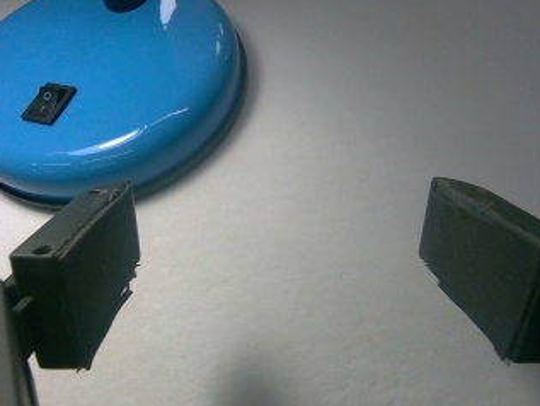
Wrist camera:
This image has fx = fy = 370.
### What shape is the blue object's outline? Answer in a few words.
Round

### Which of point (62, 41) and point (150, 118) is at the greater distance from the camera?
point (62, 41)

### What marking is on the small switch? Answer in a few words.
A circle and a line

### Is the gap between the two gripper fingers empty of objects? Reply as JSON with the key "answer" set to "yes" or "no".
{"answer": "yes"}

